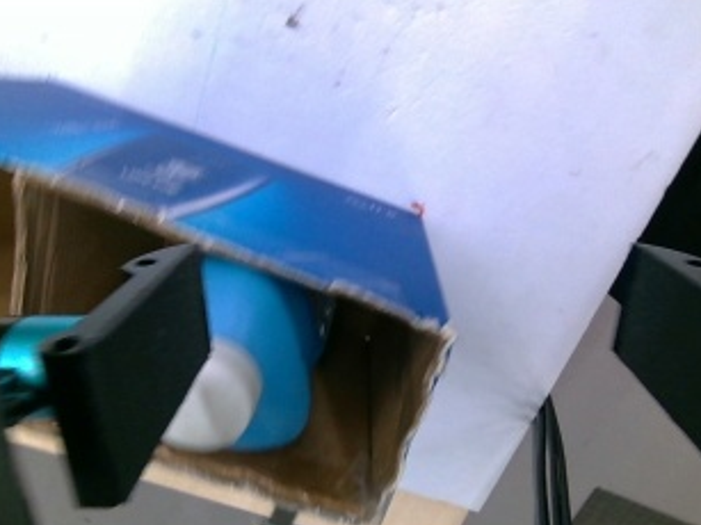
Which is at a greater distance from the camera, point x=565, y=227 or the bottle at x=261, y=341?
Point x=565, y=227.
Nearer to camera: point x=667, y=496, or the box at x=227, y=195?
The box at x=227, y=195.
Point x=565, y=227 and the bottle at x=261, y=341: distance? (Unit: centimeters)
About 23.0 cm.
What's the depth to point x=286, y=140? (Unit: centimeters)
About 31.0 cm.
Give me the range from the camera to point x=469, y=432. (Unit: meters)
About 0.375 m.
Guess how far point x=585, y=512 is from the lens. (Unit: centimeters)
About 116.9 cm.
